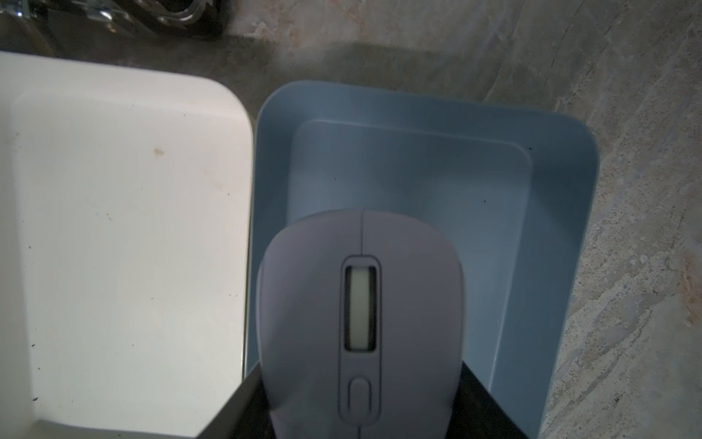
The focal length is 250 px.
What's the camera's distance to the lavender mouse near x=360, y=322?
67 millimeters
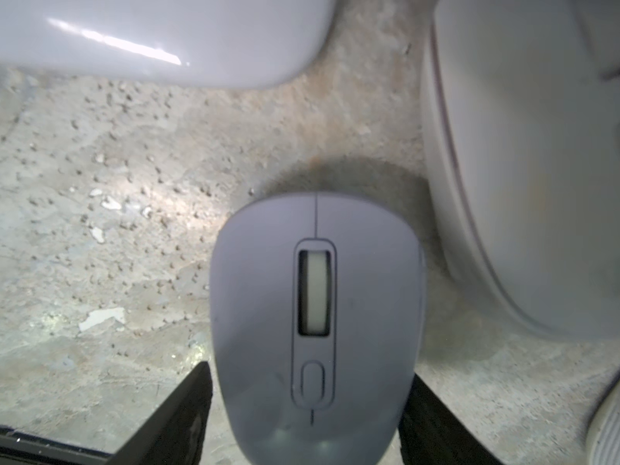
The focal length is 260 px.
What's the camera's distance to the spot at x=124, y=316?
101 millimeters
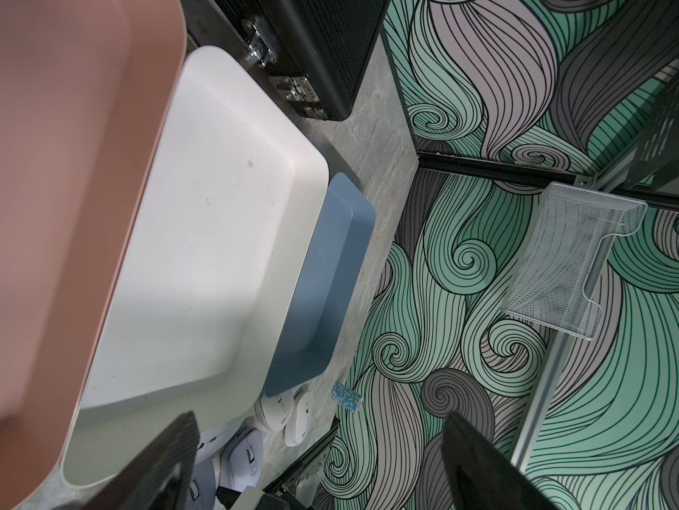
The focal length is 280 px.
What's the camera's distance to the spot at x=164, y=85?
149 millimeters
